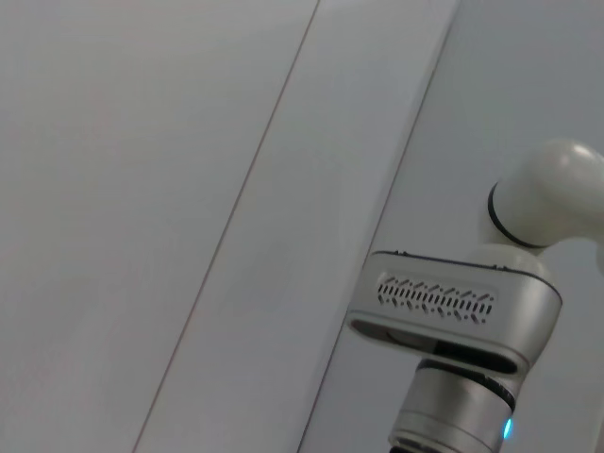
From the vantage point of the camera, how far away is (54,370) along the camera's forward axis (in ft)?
1.580

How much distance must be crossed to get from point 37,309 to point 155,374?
0.549 feet

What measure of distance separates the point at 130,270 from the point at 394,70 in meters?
0.539

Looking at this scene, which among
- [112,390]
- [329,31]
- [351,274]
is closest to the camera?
[112,390]

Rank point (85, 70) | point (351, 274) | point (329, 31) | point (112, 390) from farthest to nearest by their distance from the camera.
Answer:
1. point (351, 274)
2. point (329, 31)
3. point (112, 390)
4. point (85, 70)

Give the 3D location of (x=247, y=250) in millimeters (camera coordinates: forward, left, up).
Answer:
(670, 56, -25)

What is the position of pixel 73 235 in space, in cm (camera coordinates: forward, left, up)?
(46.6, 17.9, -0.5)

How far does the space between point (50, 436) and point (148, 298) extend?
5.59 inches

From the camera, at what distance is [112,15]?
17.71 inches

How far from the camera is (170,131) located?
52.7 centimetres

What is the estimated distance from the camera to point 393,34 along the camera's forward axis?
83.9cm

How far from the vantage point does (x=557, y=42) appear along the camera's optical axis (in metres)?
0.917

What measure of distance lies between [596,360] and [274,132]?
531 mm

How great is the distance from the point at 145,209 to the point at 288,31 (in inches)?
10.29

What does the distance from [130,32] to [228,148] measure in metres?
0.165

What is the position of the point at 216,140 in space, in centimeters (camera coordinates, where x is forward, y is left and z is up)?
(58.1, 8.0, 9.0)

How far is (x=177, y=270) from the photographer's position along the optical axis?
577 millimetres

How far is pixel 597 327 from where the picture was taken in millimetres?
793

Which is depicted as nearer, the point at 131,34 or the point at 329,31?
the point at 131,34

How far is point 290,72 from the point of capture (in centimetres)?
65.5

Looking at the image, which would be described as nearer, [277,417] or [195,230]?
[195,230]

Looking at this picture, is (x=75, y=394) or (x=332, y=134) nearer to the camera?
(x=75, y=394)

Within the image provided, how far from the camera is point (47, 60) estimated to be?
1.361ft
